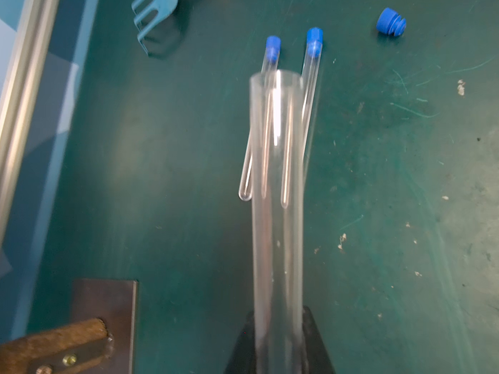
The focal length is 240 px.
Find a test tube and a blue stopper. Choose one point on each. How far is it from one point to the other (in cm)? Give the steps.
Test tube: at (245, 188), depth ~ 24.4 cm
Blue stopper: at (391, 24), depth ~ 19.9 cm
Offset across the image ~ 18.0 cm
Depth offset = 24.4 - 19.9 = 4.5 cm
Total distance = sqrt(offset across the image**2 + depth offset**2) = sqrt(18.0**2 + 4.5**2) = 18.6 cm
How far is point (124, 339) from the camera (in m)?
0.284
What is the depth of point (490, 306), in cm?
15.4
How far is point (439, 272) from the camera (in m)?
0.167
